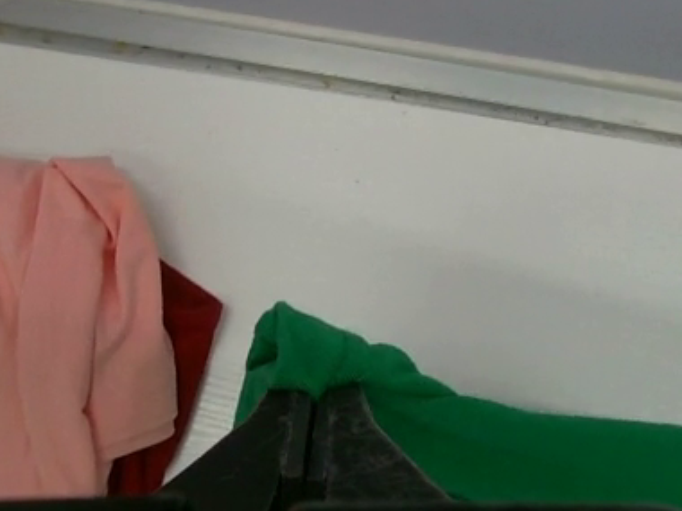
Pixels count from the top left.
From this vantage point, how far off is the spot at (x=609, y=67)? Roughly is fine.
40 centimetres
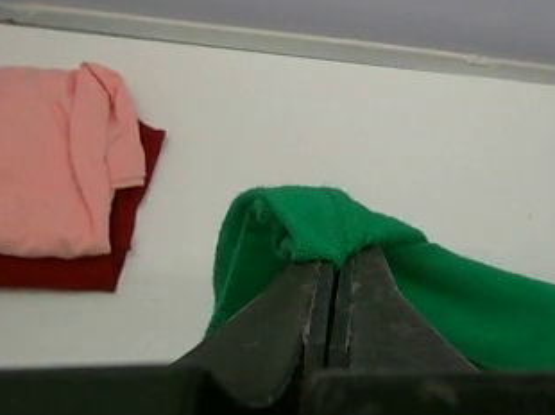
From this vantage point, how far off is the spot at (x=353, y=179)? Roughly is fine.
76 centimetres
